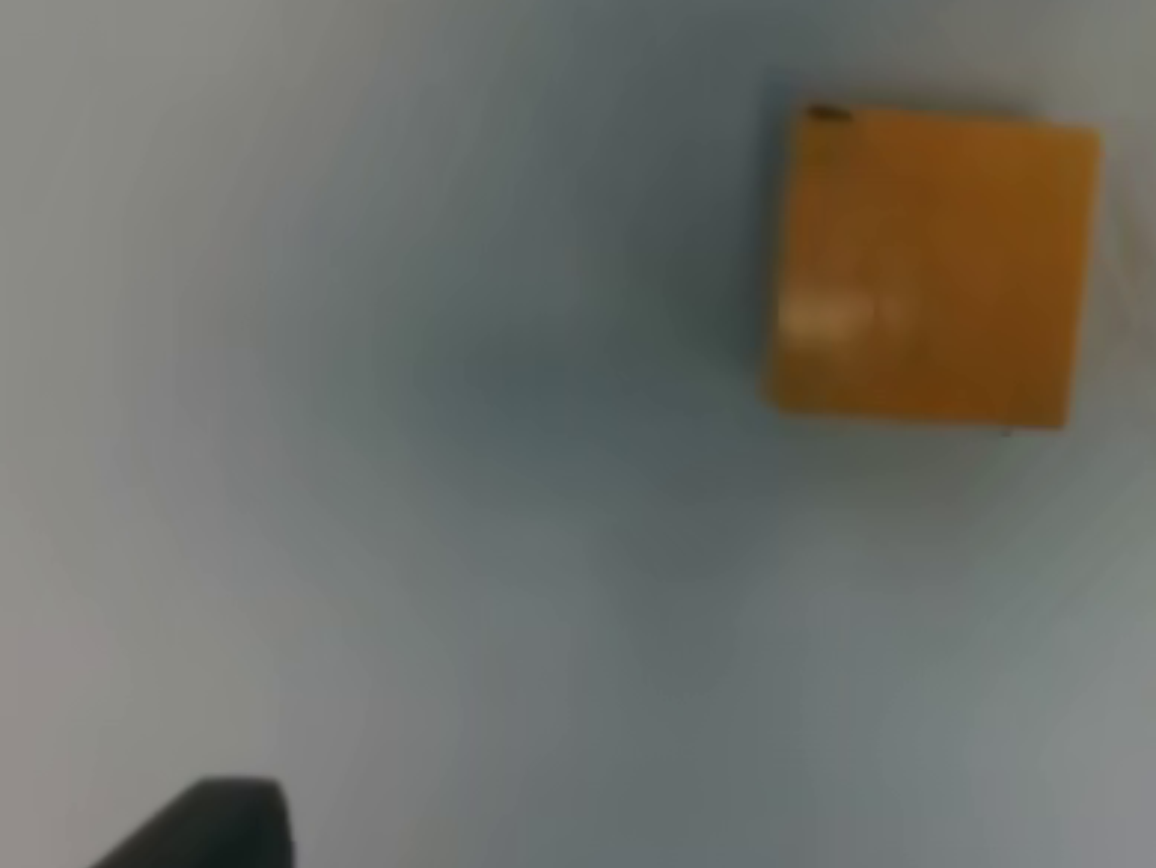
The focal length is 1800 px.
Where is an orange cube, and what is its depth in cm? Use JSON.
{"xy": [934, 242], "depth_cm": 24.8}
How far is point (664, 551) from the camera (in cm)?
30.4
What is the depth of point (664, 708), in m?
0.308
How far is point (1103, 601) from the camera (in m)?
0.308
